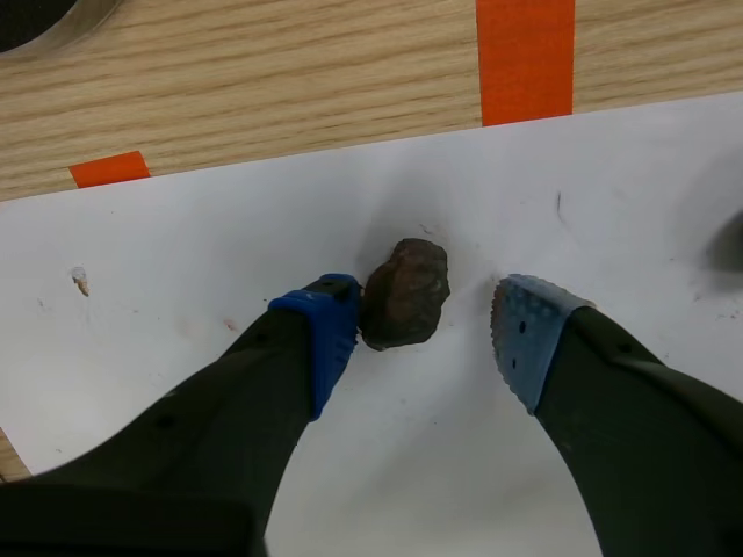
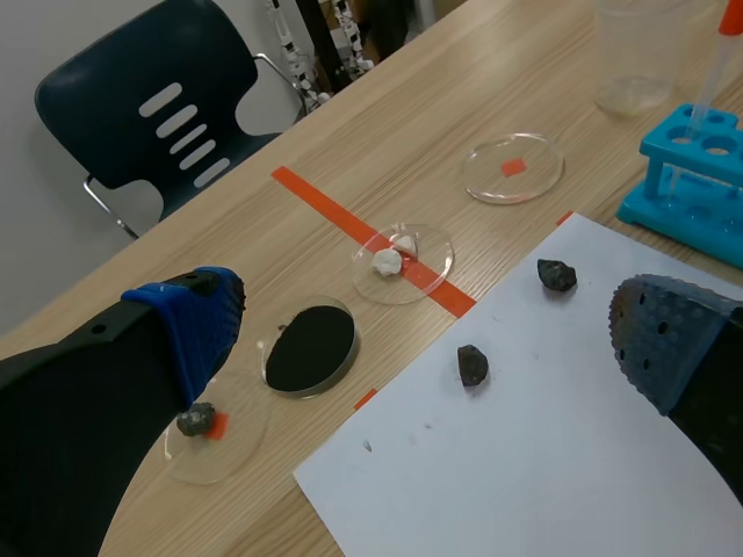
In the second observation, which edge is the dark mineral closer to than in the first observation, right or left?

right

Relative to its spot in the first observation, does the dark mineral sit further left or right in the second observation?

right

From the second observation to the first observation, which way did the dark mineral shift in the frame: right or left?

left

